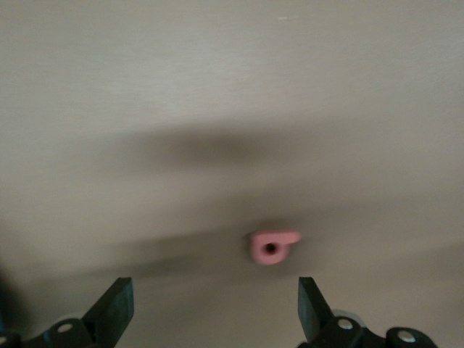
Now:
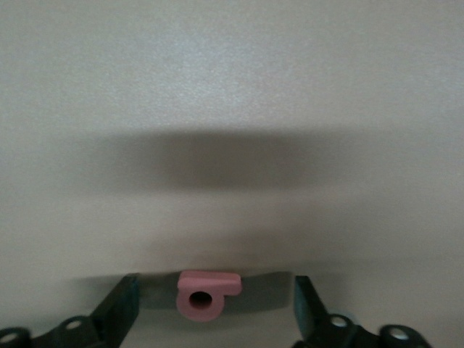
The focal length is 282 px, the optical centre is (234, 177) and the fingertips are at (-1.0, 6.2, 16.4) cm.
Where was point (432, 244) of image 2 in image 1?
[427, 190]
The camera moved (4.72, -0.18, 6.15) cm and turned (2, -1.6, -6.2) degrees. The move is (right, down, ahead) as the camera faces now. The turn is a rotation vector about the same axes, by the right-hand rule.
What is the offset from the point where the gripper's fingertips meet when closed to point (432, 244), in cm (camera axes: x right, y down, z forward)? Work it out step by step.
Match in image 1: (427, 190)
Lens distortion: small
With the camera's turn undone = (427, 190) rotated by (-2, 1.6, 6.2) degrees = (436, 222)
Disparity in y = 222 − 244 = -22 px
Pixels from centre = 222 − 177 = 45 px
Depth = (focal length × move down − pixels from centre × move ahead) / disparity = (282 × (-0.18) − 45 × 6.15) / (-22) = (-50.76 − 276.75) / (-22) = -327.51 / (-22) = 14.9 cm
Right of the camera ≈ 10.6 cm
Down from the camera ≈ 3.6 cm
Offset = (right, down, depth) − fingertips = (10.6, 3.6, 14.9) − (-1.0, 6.2, 16.4) = (11.6, -2.6, -1.5) cm
Would the fingertips close on that exact spot? no
